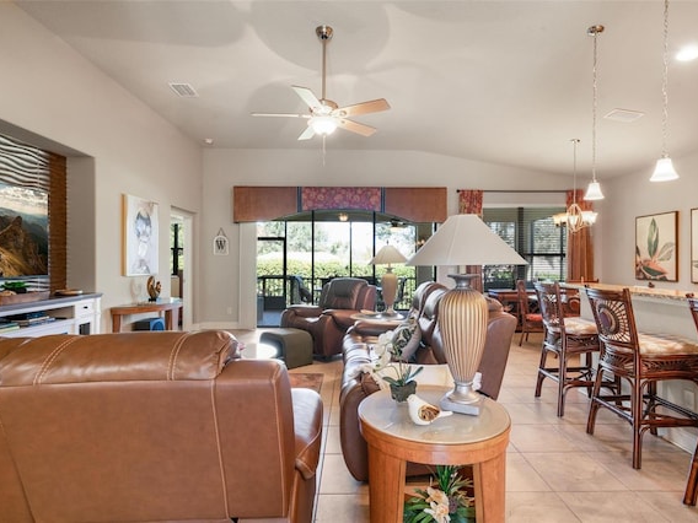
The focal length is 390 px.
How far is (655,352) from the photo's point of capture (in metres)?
2.29

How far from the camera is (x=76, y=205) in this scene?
4.18 metres

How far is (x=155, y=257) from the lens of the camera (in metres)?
5.35

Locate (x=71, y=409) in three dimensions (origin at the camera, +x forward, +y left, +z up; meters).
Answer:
(1.09, 0.75, -0.40)

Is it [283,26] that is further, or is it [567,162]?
[567,162]

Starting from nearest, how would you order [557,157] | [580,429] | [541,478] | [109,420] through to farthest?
1. [109,420]
2. [541,478]
3. [580,429]
4. [557,157]

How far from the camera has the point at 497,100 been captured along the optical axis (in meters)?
4.49

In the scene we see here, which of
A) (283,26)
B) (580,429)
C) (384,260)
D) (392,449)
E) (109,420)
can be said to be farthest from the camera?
(384,260)

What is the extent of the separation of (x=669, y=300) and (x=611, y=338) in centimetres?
50

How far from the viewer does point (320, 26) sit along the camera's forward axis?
3.31 m

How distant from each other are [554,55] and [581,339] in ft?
8.35

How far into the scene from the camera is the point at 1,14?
305 cm

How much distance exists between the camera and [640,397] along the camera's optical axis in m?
2.30

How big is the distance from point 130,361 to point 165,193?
523 centimetres

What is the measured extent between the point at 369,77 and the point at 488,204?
13.0ft

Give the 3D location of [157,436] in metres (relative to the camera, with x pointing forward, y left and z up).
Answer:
(1.11, 0.53, -0.49)

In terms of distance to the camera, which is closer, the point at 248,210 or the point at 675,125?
the point at 675,125

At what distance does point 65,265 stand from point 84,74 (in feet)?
6.41

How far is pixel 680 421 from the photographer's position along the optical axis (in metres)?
2.30

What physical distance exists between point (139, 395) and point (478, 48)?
3750 mm

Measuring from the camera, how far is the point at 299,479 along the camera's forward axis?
1384 mm

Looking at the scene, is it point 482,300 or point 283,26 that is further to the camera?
point 283,26

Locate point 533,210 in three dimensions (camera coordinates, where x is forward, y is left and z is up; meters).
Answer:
(7.57, -3.70, 1.02)
